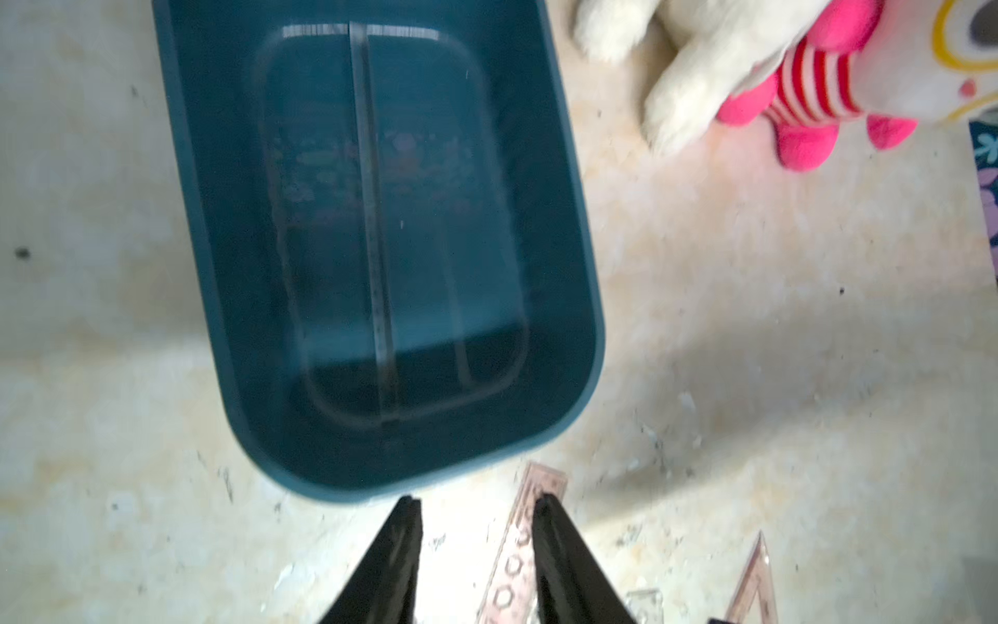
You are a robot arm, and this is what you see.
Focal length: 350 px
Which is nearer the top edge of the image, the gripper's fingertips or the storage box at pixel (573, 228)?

The storage box at pixel (573, 228)

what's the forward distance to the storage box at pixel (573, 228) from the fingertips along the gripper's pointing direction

4.3 inches

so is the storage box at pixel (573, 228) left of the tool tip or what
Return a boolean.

False

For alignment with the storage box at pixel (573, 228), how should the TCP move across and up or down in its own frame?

Right: 1.8 inches; up: 1.8 inches

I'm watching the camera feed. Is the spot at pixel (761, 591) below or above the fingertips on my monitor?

Below

